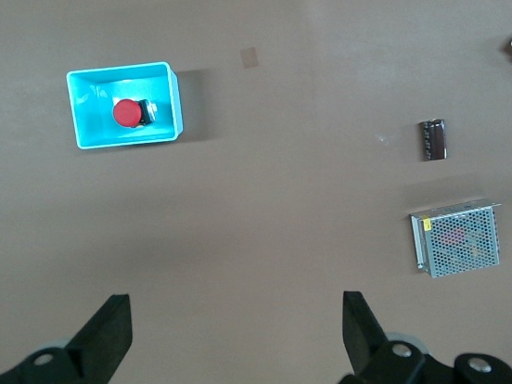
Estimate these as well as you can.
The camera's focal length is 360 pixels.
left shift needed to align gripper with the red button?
yes
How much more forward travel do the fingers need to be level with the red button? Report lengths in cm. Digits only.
33.9
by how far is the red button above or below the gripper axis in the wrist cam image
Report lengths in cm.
10.3 up
